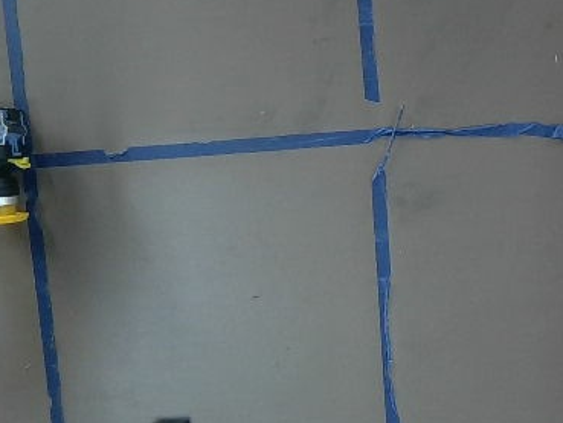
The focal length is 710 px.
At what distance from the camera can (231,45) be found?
0.488 meters

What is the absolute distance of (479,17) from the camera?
46.9 centimetres

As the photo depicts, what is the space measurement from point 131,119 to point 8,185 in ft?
0.299

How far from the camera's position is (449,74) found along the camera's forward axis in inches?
18.77

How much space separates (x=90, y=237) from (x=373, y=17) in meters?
0.251

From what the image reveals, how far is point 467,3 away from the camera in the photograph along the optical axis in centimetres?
46.9

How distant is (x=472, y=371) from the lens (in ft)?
1.655

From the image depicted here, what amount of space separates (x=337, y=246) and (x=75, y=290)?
18.9cm

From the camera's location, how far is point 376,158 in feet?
1.606

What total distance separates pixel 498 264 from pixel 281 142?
0.175m

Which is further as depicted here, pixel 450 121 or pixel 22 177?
pixel 22 177

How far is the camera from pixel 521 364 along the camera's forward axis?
1.641ft

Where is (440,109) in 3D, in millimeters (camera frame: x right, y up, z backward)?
(110, 71, -481)

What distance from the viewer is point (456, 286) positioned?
497mm

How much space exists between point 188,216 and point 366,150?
0.134 meters

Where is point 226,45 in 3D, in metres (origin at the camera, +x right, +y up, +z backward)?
(-0.038, 0.115, -0.489)

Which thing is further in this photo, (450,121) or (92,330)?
(92,330)

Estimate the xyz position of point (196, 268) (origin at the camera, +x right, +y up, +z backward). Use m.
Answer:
(-0.060, -0.040, -0.513)

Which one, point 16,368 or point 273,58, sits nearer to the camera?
point 273,58

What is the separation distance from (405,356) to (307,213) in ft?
0.409

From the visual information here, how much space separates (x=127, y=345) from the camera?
1.723ft
